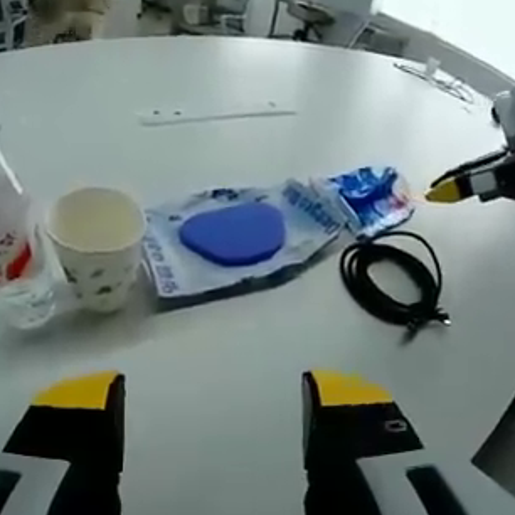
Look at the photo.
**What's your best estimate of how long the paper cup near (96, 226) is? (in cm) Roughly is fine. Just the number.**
9

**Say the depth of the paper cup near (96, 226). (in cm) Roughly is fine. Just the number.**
25

